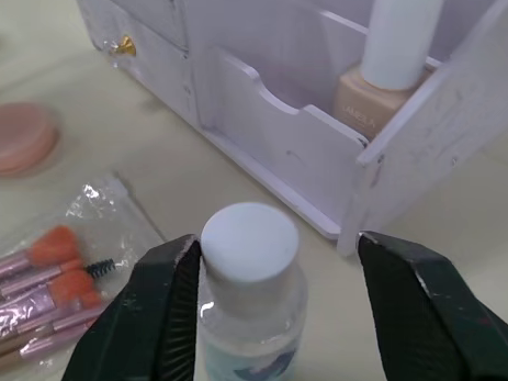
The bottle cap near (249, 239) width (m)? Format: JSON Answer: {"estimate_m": 0.021}
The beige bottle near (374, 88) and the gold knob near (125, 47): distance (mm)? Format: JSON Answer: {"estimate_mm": 176}
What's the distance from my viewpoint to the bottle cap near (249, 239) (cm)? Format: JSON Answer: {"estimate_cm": 9.3}
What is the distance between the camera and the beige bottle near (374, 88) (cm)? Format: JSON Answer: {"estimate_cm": 17.6}
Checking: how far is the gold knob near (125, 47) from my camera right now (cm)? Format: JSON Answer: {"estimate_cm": 28.1}
